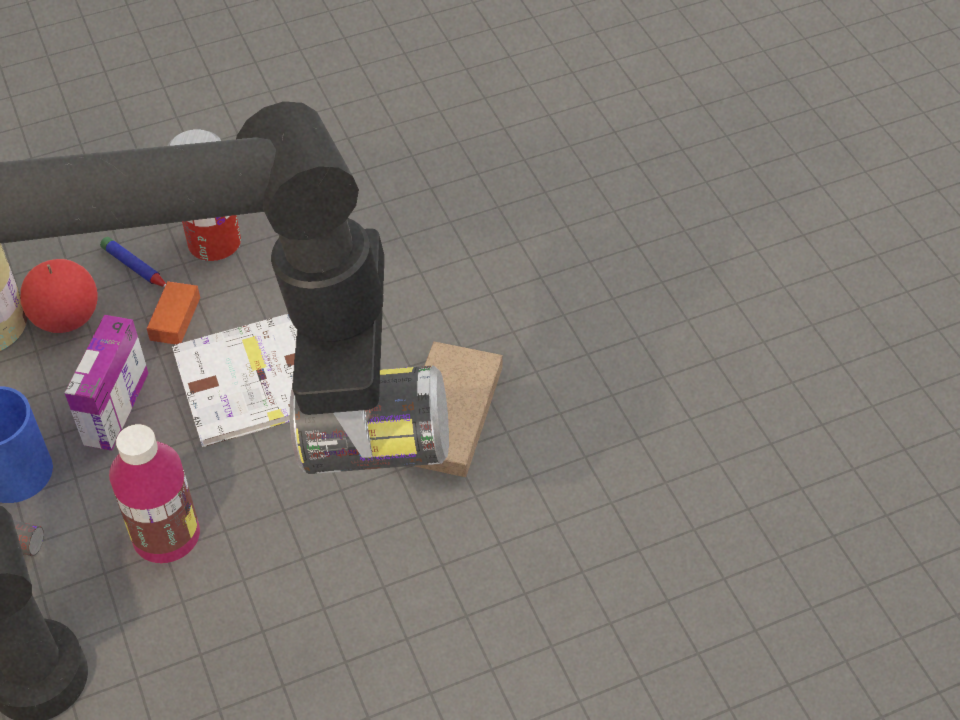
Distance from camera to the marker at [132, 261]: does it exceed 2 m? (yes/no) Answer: no
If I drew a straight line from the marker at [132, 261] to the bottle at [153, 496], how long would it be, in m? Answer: 0.35 m
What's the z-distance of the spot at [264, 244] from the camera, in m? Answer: 1.50 m
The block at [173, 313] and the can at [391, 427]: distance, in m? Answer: 0.41 m
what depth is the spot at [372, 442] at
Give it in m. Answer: 1.10 m
